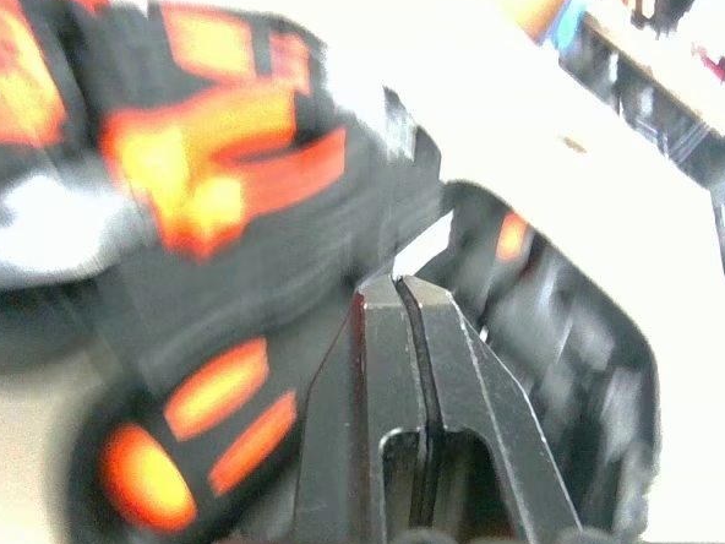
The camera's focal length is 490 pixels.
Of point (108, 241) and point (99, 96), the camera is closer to point (108, 241).
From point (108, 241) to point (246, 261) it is 0.037 meters.
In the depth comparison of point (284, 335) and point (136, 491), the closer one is point (136, 491).
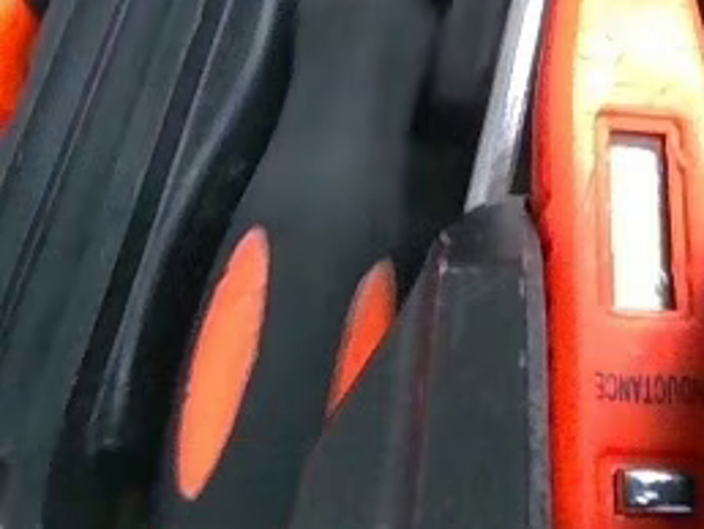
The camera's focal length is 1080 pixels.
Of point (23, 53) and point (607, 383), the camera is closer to point (607, 383).
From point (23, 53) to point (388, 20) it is 0.049 meters.
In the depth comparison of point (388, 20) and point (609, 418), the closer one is point (609, 418).
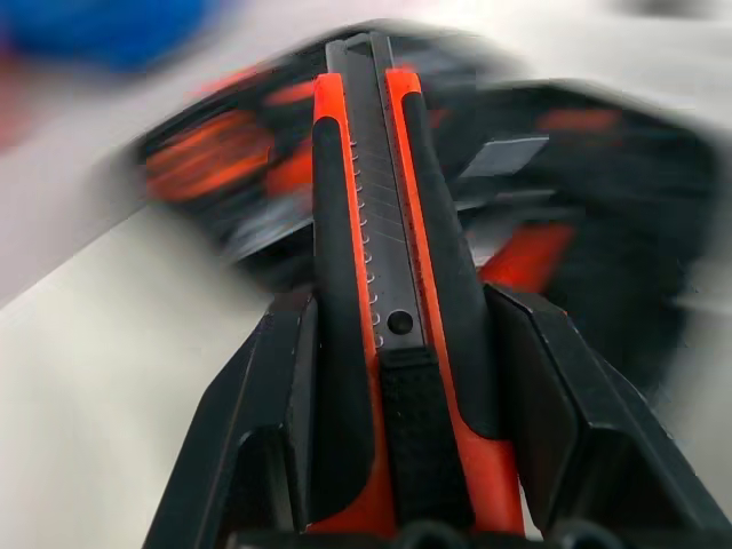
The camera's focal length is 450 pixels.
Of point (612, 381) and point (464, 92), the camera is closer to point (612, 381).
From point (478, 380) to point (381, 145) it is 0.066 meters.
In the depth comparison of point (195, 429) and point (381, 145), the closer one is point (195, 429).
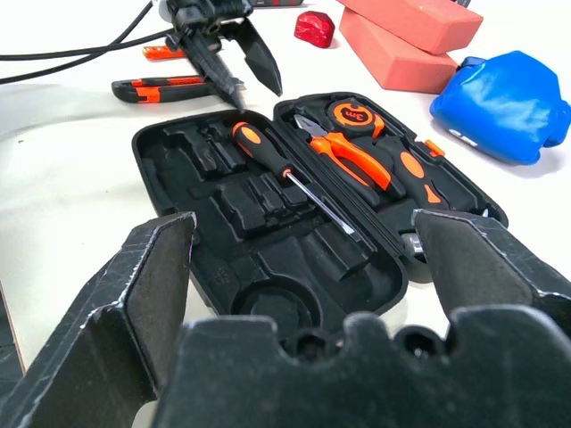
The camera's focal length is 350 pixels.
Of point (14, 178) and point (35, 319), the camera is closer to point (35, 319).
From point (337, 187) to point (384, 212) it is 0.047 meters.
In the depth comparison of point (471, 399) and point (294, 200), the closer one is point (471, 399).
